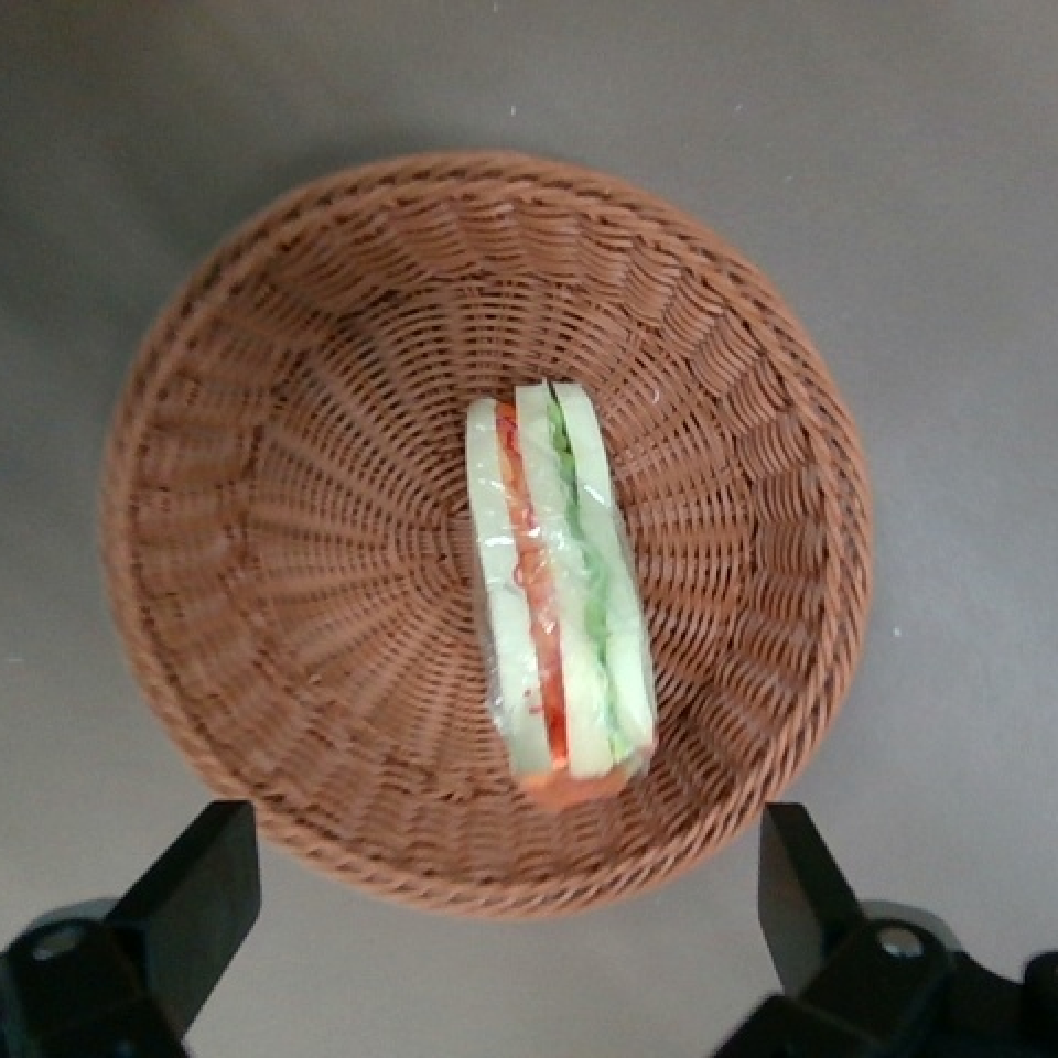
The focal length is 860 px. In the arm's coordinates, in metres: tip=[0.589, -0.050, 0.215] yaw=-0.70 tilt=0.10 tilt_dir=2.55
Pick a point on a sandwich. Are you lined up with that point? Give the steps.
Sandwich: pixel (563, 591)
Spot straight below the gripper: (568, 653)
Error right in the picture ≈ -0.003 m
Error up in the picture ≈ 0.016 m
Picture right, in the arm's axes = (cos(yaw), sin(yaw)) = (cos(-0.70), sin(-0.70)) = (0.765, -0.644)
Picture up, in the arm's axes = (-sin(yaw), cos(yaw)) = (0.644, 0.765)
Move = error right × picture right + error up × picture up = -0.003 × (0.765, -0.644) + 0.016 × (0.644, 0.765) = (0.008, 0.014) m
Target = tip + move = (0.589, -0.050) + (0.008, 0.014) = (0.597, -0.036) m
Length of the move = √(0.008² + 0.014²) = 0.016 m
Lined up (within 0.02 m)? 0.016 < 0.02, so yes
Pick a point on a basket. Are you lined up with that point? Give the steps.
Basket: pixel (289, 441)
Spot straight below the gripper: (568, 653)
Error right in the picture ≈ -0.125 m
Error up in the picture ≈ 0.060 m
Picture right, in the arm's axes = (cos(yaw), sin(yaw)) = (cos(-0.70), sin(-0.70)) = (0.765, -0.644)
Picture up, in the arm's axes = (-sin(yaw), cos(yaw)) = (0.644, 0.765)
Move = error right × picture right + error up × picture up = -0.125 × (0.765, -0.644) + 0.060 × (0.644, 0.765) = (-0.057, 0.126) m
Target = tip + move = (0.589, -0.050) + (-0.057, 0.126) = (0.532, 0.076) m
Length of the move = √((-0.057)² + 0.126²) = 0.138 m
Lined up (within 0.02 m)? 0.138 ≥ 0.02, so no
